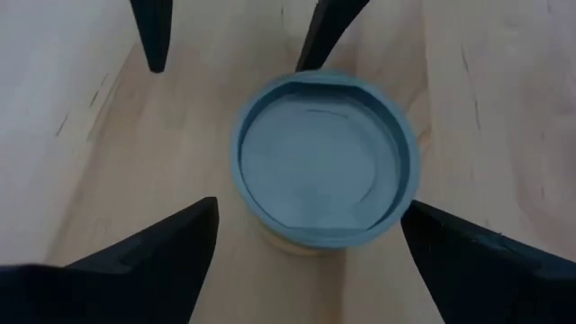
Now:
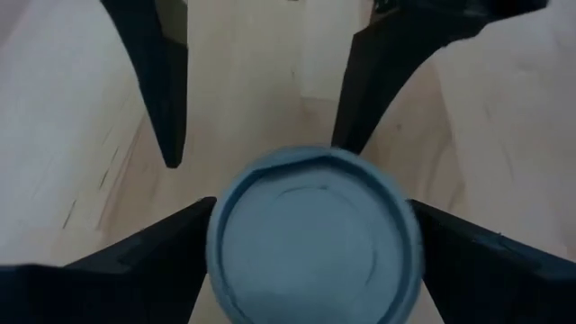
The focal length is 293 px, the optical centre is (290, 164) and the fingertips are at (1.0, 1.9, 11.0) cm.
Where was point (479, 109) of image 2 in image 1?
[458, 59]
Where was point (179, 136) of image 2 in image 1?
[164, 42]
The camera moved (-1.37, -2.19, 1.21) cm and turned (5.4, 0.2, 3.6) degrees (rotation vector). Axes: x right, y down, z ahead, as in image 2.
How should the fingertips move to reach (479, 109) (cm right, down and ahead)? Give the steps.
Match in image 1: (458, 59)
Lens distortion: small
Without the rotation = (458, 59) rotated by (-5.4, -0.2, -3.6) degrees = (446, 80)
Disparity in x = 446 - 479 = -33 px
Pixels from centre = 446 - 290 = 156 px
Depth = (focal length * move right - pixels from centre * move ahead) / disparity = (293 * (-1.37) - 156 * 1.21) / (-33) = (-401.41 - 188.76) / (-33) = -590.17 / (-33) = 17.9 cm
Right of the camera ~ 11.7 cm
Down from the camera ~ -3.4 cm
From the fingertips = (right, down, depth) - fingertips = (11.7, -3.4, 17.9) - (1.0, 1.9, 11.0) = (10.7, -5.3, 6.9) cm
Between the fingers? no
